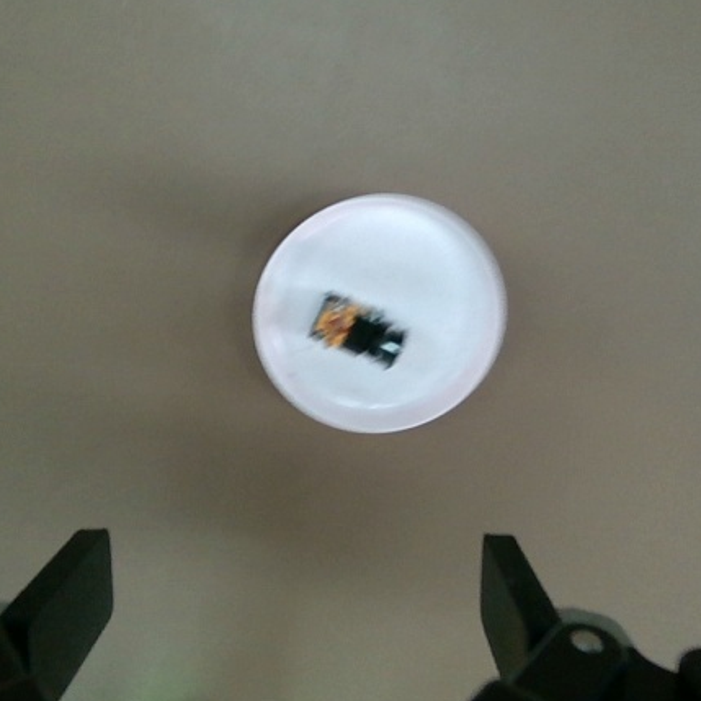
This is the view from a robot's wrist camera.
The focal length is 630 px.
Relative to the jaws and in their own frame, the plate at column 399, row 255 is 0.055 m to the right, 0.071 m up and 0.315 m forward.
